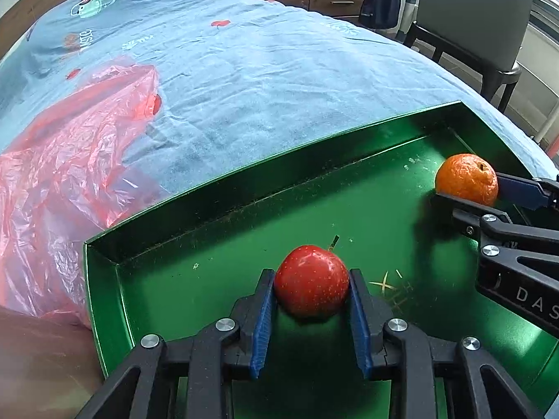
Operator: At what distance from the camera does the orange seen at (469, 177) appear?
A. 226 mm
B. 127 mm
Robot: B
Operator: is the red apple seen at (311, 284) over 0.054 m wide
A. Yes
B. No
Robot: B
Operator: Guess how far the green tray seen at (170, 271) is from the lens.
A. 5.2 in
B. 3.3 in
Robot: A
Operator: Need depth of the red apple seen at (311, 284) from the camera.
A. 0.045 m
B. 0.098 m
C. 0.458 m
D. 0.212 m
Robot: B
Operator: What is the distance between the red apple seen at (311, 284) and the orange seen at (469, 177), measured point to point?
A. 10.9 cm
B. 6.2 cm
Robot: A
